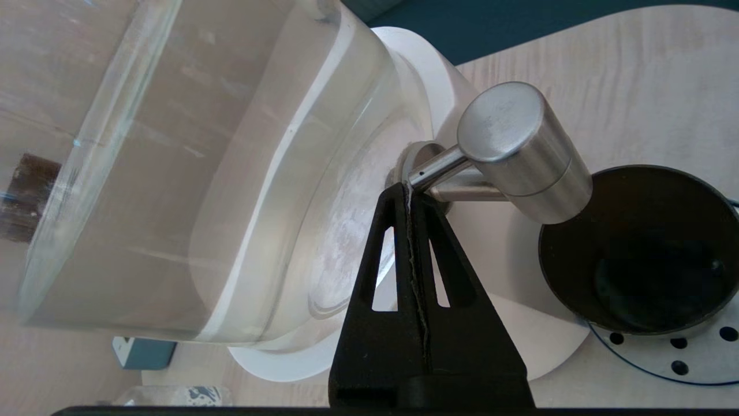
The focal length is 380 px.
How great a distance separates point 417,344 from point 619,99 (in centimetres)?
36.5

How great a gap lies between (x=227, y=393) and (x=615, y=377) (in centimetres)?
57.2

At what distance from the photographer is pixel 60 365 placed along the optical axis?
906 millimetres

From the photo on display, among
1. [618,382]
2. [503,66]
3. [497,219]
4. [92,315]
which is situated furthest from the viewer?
[503,66]

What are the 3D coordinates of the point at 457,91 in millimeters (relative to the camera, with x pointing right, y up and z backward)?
(40, 56, -170)

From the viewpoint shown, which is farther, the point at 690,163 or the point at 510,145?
the point at 690,163

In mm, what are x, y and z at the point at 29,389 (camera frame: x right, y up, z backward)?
(-785, -400, -865)

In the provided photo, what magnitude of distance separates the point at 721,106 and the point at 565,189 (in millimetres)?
290

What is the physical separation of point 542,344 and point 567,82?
268mm

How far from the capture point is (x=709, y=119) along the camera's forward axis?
286 mm

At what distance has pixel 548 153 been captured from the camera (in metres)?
0.093

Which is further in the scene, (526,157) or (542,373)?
(542,373)

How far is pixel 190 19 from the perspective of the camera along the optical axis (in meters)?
0.104

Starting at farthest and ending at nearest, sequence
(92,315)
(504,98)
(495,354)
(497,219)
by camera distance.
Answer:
(497,219) > (92,315) > (504,98) > (495,354)

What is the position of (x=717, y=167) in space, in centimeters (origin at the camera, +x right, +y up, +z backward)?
(25.6, 3.5, -27.4)

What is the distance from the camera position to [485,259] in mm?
184

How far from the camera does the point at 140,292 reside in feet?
0.401

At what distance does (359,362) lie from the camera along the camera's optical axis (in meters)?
0.074

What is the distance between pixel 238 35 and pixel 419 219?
0.260 ft

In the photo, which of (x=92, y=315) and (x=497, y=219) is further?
(x=497, y=219)

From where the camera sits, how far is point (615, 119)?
33.6 cm

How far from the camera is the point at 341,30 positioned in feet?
0.483

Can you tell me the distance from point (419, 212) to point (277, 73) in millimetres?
69
